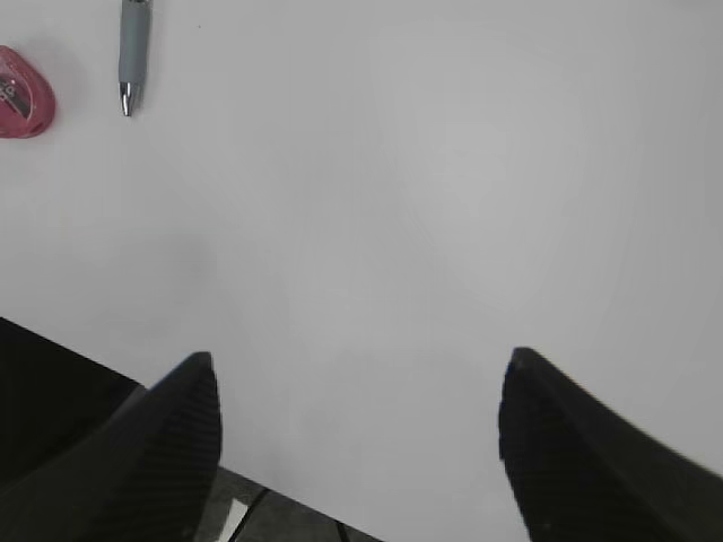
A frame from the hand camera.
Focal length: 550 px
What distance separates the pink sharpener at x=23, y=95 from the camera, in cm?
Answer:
26.4 centimeters
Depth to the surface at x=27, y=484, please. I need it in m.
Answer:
0.072 meters
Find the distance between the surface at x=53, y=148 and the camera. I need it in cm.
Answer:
28.5 centimeters
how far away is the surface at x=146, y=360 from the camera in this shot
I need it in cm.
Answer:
31.1 centimeters
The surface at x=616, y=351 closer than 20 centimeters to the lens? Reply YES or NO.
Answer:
NO
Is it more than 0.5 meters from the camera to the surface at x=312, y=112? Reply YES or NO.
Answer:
NO
